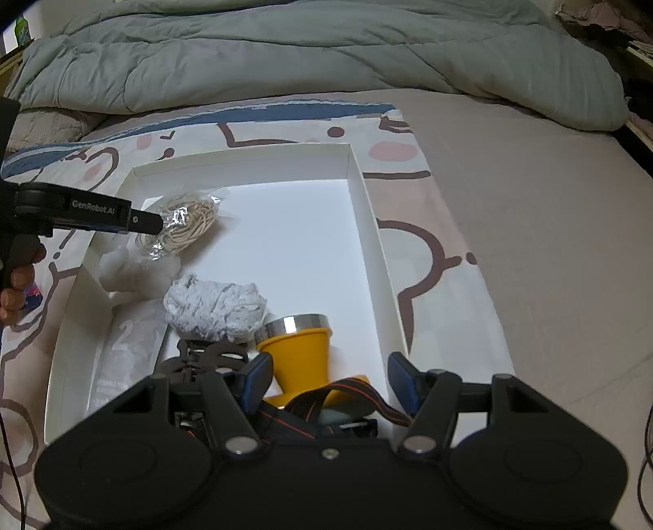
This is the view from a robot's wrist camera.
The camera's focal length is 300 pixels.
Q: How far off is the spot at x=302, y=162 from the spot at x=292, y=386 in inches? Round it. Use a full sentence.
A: The direct distance between the spot at x=292, y=386 and the spot at x=302, y=162 works out to 10 inches.
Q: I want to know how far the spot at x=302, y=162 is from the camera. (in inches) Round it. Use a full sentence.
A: The distance between the lens and the spot at x=302, y=162 is 13 inches.
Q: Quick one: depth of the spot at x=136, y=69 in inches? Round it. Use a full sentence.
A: The z-distance from the camera to the spot at x=136, y=69 is 17 inches.
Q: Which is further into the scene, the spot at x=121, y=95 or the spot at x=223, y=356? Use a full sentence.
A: Comparing how far the spot at x=121, y=95 and the spot at x=223, y=356 are from the camera, the farther is the spot at x=121, y=95.
